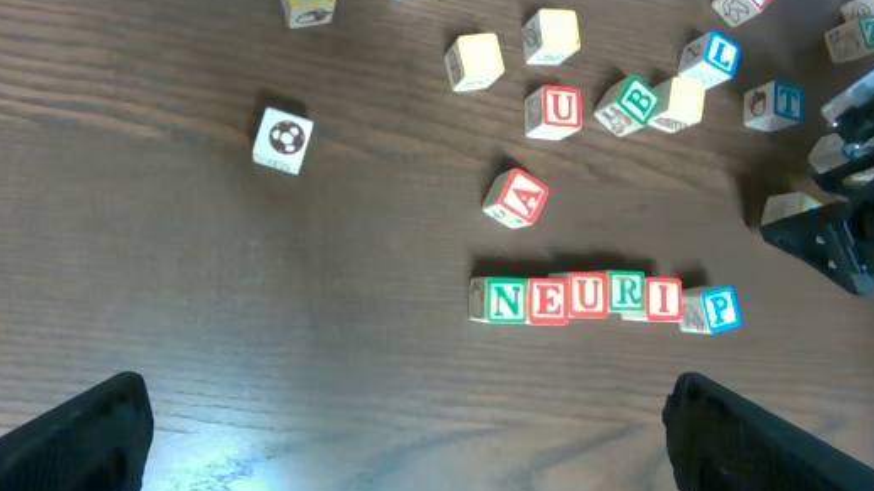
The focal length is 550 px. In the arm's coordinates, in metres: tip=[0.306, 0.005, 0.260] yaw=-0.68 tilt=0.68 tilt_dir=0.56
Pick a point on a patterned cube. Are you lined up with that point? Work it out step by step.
Patterned cube: at (555, 102)
Spot straight below the gripper: (293, 336)
Error right in the image ≈ 0.172 m
Error up in the image ≈ 0.162 m
Image right, in the arm's axes = (cos(yaw), sin(yaw)) = (cos(-0.68), sin(-0.68)) = (0.778, -0.629)
Image up, in the arm's axes = (-sin(yaw), cos(yaw)) = (0.629, 0.778)
Move = error right × image right + error up × image up = 0.172 × (0.778, -0.629) + 0.162 × (0.629, 0.778) = (0.236, 0.018) m
Target = tip + move = (0.306, 0.005) + (0.236, 0.018) = (0.542, 0.023) m
Length of the move = √(0.236² + 0.018²) = 0.237 m
Lined up (within 0.02 m)? 0.237 ≥ 0.02, so no
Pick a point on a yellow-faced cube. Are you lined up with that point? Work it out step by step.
Yellow-faced cube: at (473, 58)
Spot straight below the gripper: (293, 336)
Error right in the image ≈ 0.110 m
Error up in the image ≈ 0.187 m
Image right, in the arm's axes = (cos(yaw), sin(yaw)) = (cos(-0.68), sin(-0.68)) = (0.778, -0.629)
Image up, in the arm's axes = (-sin(yaw), cos(yaw)) = (0.629, 0.778)
Move = error right × image right + error up × image up = 0.110 × (0.778, -0.629) + 0.187 × (0.629, 0.778) = (0.203, 0.076) m
Target = tip + move = (0.306, 0.005) + (0.203, 0.076) = (0.509, 0.081) m
Length of the move = √(0.203² + 0.076²) = 0.217 m
Lined up (within 0.02 m)? 0.217 ≥ 0.02, so no
